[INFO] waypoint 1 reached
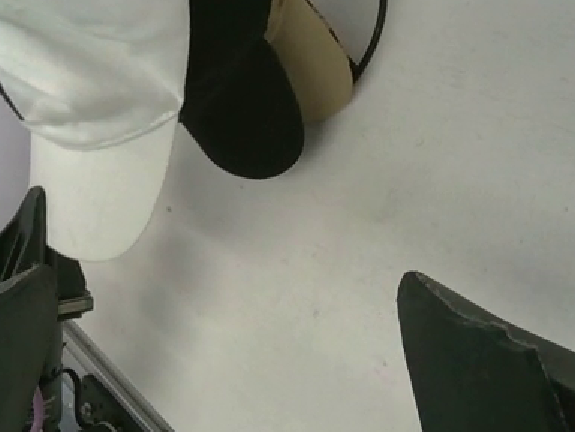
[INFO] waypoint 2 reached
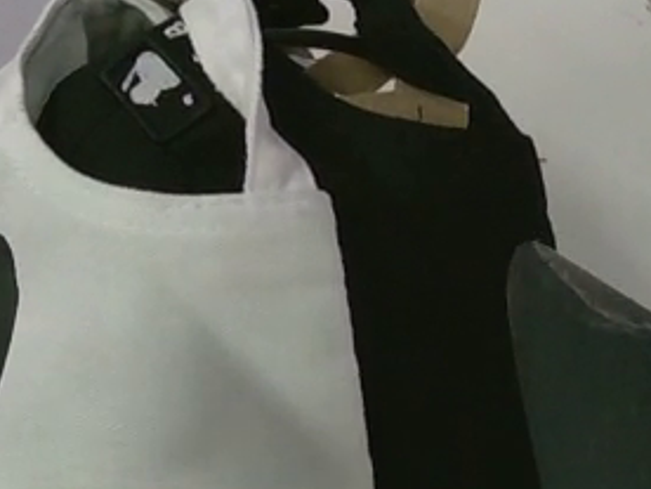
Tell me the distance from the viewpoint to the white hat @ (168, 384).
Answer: 189 millimeters
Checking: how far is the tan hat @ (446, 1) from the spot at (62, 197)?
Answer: 116 millimeters
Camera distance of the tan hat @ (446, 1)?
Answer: 246 millimeters
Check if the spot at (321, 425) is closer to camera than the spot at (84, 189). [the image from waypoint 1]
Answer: no
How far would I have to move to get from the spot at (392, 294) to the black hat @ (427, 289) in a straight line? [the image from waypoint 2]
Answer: 9 millimeters
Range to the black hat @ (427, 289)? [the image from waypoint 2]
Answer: 223 millimeters
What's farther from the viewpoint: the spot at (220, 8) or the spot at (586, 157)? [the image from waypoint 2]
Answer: the spot at (586, 157)
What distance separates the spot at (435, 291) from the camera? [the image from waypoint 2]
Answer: 223 millimeters
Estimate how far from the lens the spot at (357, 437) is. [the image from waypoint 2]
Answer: 200 millimeters
